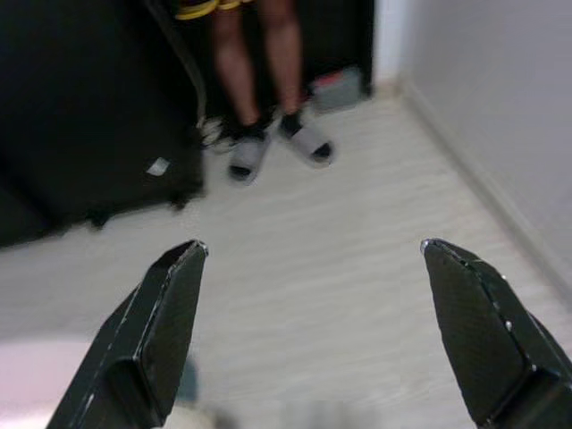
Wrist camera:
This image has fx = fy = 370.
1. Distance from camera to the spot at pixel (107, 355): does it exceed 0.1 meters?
No.
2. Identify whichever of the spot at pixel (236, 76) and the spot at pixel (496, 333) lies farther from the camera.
spot at pixel (236, 76)
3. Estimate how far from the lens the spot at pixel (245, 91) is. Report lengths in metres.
1.108
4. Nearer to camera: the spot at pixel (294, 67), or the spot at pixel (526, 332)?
spot at pixel (526, 332)
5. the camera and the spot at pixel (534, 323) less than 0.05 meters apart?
No.
